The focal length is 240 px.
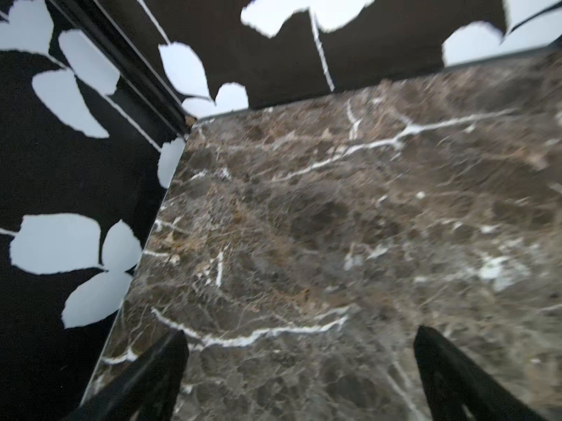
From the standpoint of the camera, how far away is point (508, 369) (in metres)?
0.157

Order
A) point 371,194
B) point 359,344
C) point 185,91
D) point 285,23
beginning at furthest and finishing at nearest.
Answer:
point 185,91, point 285,23, point 371,194, point 359,344

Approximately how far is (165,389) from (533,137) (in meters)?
0.344

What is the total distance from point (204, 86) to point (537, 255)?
1.558 ft

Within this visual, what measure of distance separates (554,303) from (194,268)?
331 millimetres

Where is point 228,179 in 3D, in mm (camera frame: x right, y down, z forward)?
(-74, -43, 343)

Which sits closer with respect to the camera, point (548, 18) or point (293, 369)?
point (293, 369)

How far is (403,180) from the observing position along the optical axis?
0.247 meters

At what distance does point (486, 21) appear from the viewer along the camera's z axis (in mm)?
270

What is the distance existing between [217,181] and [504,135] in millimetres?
346

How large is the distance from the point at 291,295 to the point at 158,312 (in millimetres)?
160

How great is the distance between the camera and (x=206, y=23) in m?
0.331

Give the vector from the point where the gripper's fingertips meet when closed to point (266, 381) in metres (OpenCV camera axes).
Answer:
(-0.019, 0.092, 0.115)

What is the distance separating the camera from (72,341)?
0.317 m

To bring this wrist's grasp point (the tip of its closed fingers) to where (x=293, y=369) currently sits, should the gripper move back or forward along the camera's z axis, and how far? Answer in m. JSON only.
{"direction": "forward", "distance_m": 0.111}

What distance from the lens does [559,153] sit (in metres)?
0.202

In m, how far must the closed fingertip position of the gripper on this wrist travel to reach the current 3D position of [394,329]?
0.137

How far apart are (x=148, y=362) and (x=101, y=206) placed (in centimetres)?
34.7

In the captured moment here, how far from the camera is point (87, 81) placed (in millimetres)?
337

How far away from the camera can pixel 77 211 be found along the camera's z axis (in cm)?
32.6

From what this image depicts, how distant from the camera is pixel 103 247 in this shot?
0.351 meters

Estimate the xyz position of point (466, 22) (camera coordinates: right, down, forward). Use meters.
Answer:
(0.234, -0.222, 0.275)

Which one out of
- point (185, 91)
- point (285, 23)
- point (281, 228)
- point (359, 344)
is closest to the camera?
point (359, 344)

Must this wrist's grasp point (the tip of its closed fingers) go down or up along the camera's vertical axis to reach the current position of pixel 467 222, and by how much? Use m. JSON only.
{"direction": "up", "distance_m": 0.037}

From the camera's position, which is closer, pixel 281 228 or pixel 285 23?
pixel 281 228

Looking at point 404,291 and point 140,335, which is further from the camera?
point 140,335

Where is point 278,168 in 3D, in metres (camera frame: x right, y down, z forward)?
(-0.002, -0.053, 0.318)
